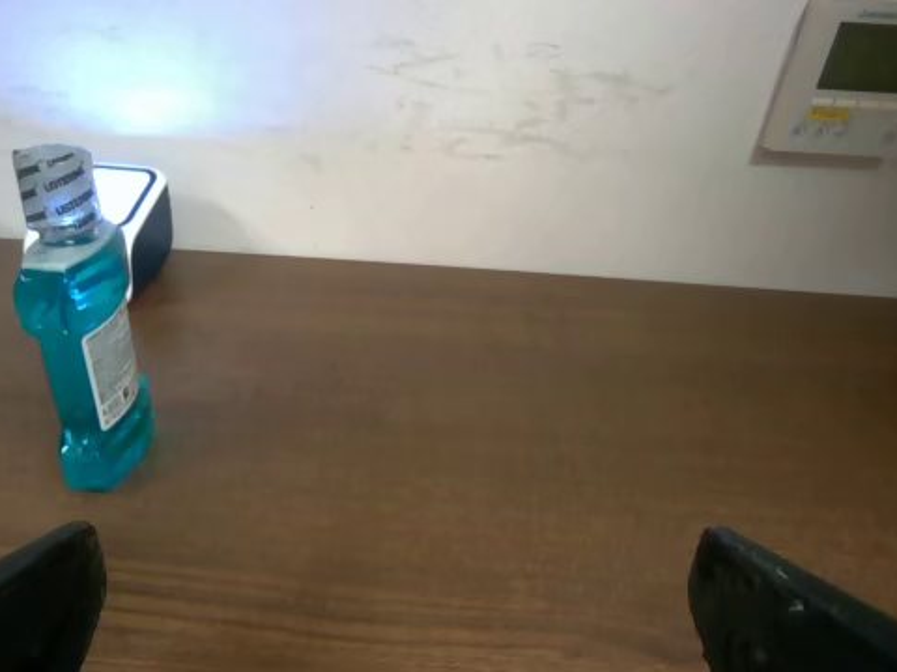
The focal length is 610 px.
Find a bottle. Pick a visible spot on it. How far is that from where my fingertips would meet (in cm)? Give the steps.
Where the fingertips would meet: pixel (393, 556), depth ~ 9.5 cm
Bottle: pixel (73, 277), depth ~ 27.2 cm
Ahead = object depth - fingertip depth = 27.2 - 9.5 = 17.7 cm
Right of the fingertips ~ -14.4 cm
Down from the fingertips ~ -6.0 cm
Straight-line distance = sqrt(ahead**2 + right**2 + down**2) = sqrt(17.7**2 + (-14.4)**2 + (-6.0)**2) = 23.6 cm
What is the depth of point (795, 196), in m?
0.595
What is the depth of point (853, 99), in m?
0.544
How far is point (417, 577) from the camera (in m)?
0.294
